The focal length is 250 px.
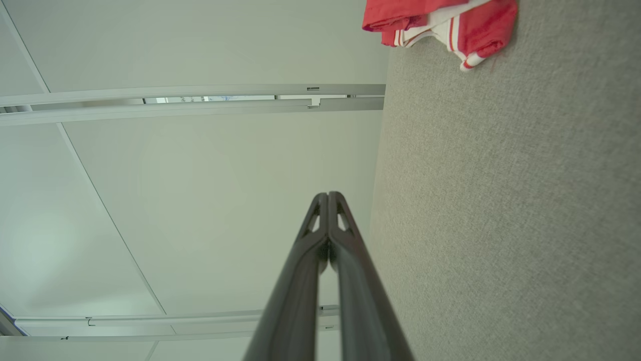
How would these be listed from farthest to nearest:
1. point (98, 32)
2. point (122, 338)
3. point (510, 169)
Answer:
1. point (122, 338)
2. point (98, 32)
3. point (510, 169)

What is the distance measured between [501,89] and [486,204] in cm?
8.1

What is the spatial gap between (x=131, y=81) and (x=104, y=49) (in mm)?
96

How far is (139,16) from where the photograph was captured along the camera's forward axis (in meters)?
0.60

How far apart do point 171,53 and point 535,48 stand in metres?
0.77

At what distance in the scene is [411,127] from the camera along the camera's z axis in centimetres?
29.8

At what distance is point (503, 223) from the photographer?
16.7 cm

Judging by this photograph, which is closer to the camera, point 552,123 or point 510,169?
point 552,123

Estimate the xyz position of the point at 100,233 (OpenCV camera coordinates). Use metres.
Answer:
(-0.837, 0.208, 0.924)

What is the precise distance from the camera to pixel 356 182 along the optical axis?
34.22 inches

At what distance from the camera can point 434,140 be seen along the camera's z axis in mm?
246

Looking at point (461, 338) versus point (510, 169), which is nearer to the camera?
point (510, 169)

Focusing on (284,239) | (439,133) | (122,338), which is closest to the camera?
(439,133)

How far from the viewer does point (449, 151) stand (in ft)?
0.72

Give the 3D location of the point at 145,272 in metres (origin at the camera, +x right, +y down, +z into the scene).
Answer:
(-0.741, 0.400, 1.043)

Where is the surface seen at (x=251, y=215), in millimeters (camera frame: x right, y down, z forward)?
(-251, 136, 917)

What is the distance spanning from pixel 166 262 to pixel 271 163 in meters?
0.66

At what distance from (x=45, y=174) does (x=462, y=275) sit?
3.946 feet

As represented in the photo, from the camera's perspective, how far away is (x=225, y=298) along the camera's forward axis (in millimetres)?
1144

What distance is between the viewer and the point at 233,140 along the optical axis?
0.77 metres

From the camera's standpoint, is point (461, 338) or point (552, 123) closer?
point (552, 123)

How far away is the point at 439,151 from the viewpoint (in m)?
0.24

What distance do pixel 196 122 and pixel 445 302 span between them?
75.7 cm
